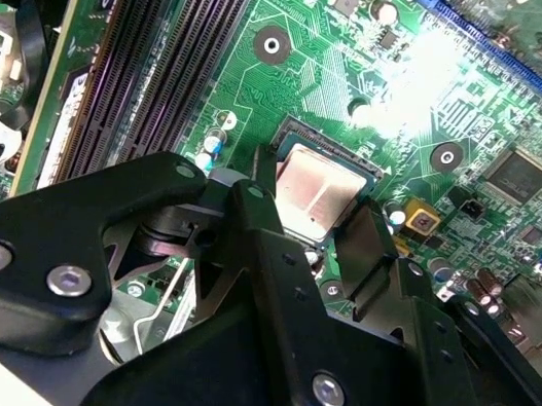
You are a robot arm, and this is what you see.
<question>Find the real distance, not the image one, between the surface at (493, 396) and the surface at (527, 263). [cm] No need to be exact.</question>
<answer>The distance is about 10 cm.</answer>
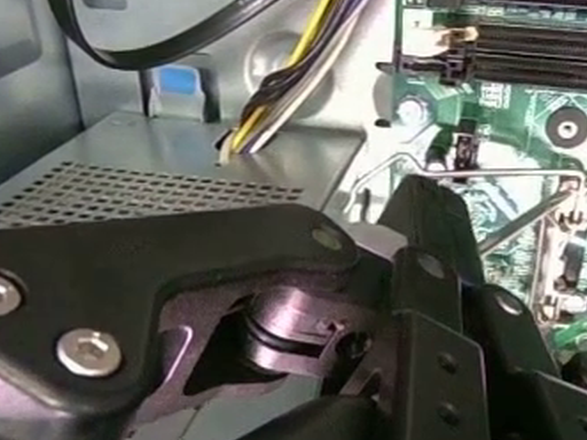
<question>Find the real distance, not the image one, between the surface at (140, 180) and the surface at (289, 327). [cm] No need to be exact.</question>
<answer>The distance is about 10 cm.</answer>
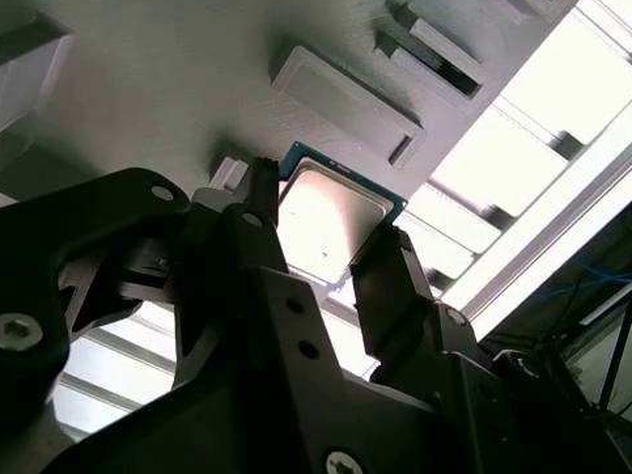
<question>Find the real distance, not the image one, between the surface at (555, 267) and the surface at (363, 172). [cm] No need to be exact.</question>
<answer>The distance is about 11 cm.</answer>
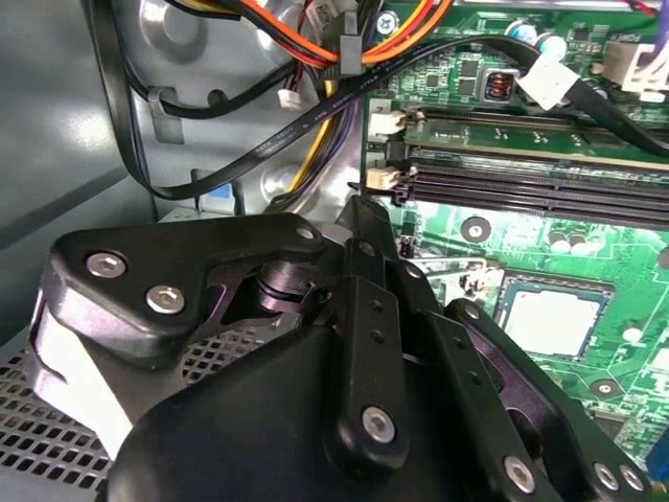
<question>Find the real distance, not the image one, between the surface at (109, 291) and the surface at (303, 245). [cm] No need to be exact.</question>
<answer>The distance is about 5 cm.</answer>
